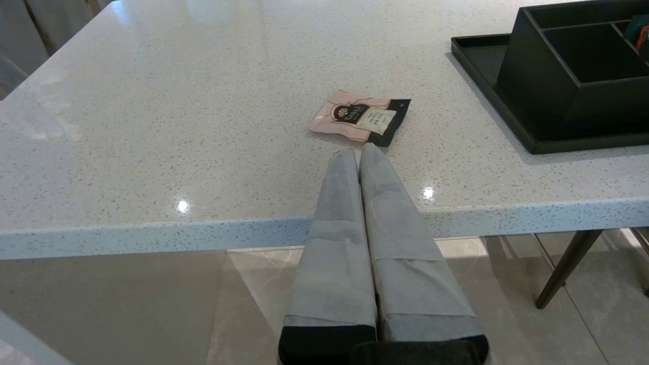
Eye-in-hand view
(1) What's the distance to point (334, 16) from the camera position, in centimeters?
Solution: It's about 63.5cm away.
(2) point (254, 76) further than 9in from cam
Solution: Yep.
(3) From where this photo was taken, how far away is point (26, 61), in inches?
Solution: I'd say 43.4in.
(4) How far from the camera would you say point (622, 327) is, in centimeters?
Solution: 112.0cm.
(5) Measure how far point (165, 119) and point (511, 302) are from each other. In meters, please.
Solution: 1.178m or so.
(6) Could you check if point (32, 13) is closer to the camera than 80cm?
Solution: Nope.
